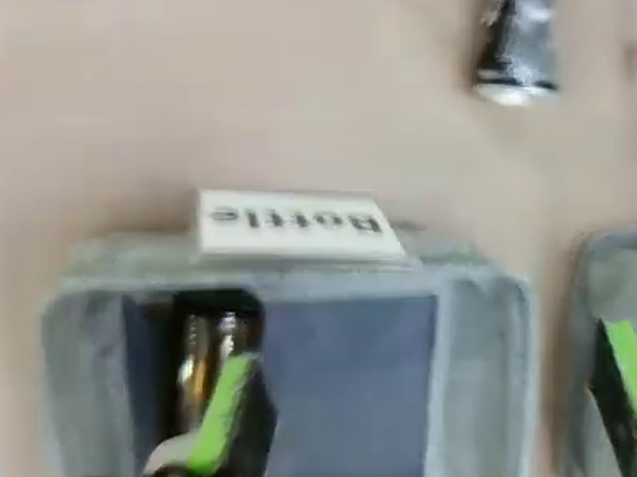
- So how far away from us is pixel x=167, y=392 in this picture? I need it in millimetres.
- 340mm
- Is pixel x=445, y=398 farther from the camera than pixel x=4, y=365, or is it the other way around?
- pixel x=445, y=398
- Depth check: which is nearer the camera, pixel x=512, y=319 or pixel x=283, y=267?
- pixel x=283, y=267
